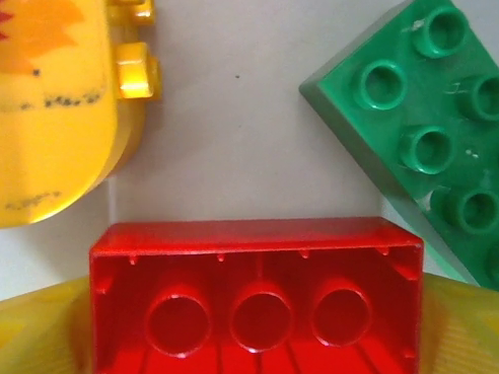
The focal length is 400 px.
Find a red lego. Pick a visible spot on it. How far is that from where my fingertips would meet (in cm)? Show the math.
Where the fingertips would meet: at (254, 293), depth ≈ 9.4 cm
Red lego: at (257, 303), depth ≈ 7.6 cm
Forward = object depth - fingertip depth = 7.6 - 9.4 = -1.8 cm
Right of the fingertips ≈ 0.0 cm
Down from the fingertips ≈ -0.4 cm
Distance = √(forward² + right² + down²) = √((-1.8)² + 0.0² + (-0.4)²) = 1.8 cm
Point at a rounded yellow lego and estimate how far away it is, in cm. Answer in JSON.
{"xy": [14, 55], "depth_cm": 5.9}
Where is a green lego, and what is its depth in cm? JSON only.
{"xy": [459, 137], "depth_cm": 8.1}
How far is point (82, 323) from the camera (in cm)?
7.8
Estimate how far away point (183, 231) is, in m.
0.087
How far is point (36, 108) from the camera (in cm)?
6.0
